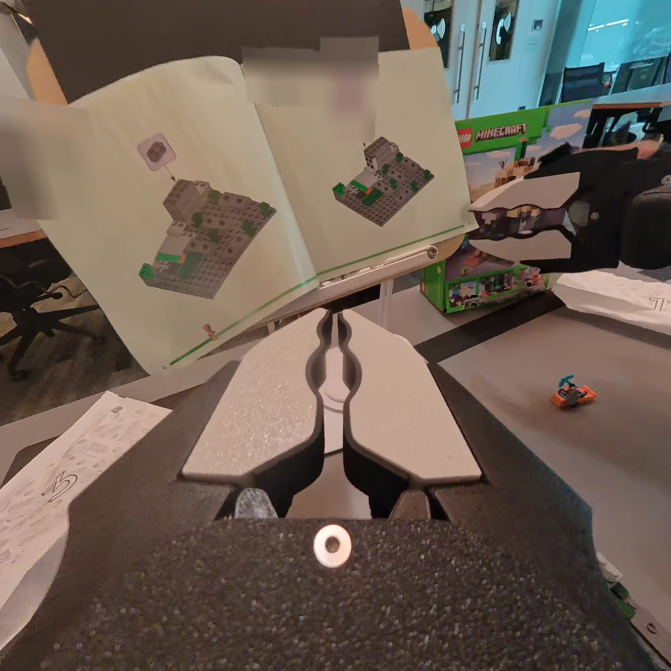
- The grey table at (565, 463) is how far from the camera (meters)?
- 0.29 m
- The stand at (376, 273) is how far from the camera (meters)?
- 0.28 m
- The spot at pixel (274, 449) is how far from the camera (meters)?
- 0.07 m
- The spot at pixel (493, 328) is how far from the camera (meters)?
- 0.47 m
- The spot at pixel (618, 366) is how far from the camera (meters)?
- 0.38 m
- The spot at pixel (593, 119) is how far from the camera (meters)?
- 2.57 m
